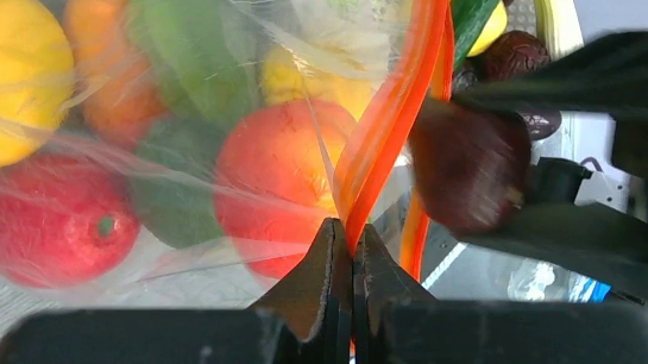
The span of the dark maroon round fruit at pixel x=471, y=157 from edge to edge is 42 mm.
